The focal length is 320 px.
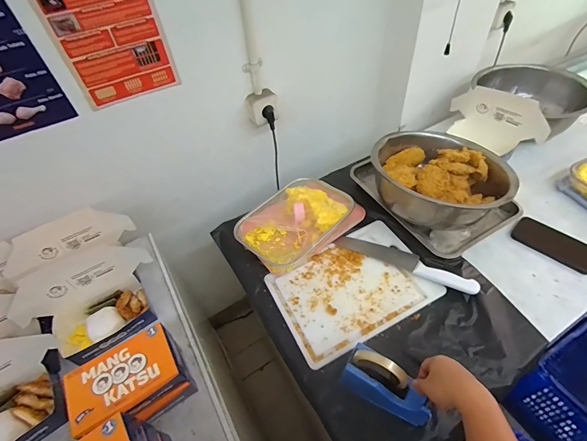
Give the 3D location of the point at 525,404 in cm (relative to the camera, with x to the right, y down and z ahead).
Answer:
(85.1, 67.3, 117.9)

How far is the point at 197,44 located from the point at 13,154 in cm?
48.5

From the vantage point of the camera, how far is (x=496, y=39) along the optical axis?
122.5 cm

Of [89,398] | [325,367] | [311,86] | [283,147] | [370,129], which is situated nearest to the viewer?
[89,398]

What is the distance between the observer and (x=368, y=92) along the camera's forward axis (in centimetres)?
117.3

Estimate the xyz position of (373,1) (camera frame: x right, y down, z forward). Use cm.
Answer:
(23.1, -63.3, 93.0)

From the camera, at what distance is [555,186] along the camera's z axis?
895mm

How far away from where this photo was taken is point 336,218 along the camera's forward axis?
0.83m

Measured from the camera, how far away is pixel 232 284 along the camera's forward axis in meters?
1.46

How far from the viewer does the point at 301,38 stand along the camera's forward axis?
2.936 feet

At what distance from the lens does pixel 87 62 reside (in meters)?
0.66

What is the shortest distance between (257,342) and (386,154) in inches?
42.26

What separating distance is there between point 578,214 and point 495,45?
775 mm

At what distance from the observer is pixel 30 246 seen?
0.74 meters

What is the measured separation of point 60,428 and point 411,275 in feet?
2.56

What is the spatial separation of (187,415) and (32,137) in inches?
26.29

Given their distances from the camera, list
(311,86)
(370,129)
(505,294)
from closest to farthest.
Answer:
(505,294)
(311,86)
(370,129)

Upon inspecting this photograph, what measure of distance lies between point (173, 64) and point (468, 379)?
2.751ft

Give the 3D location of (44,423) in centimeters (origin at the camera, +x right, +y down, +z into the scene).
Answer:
(-44.9, 36.5, 57.9)

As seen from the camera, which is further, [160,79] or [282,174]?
[282,174]

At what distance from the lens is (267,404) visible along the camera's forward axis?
4.523ft

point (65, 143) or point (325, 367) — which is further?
point (65, 143)
